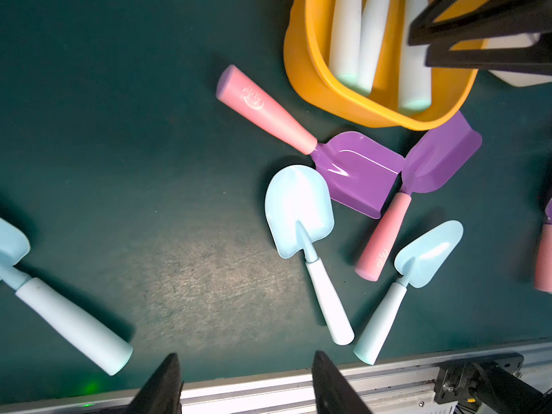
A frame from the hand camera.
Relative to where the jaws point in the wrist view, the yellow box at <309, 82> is 94 millimeters up.
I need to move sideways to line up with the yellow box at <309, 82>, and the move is 49 millimeters to the right.
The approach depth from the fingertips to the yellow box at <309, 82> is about 146 millimeters.
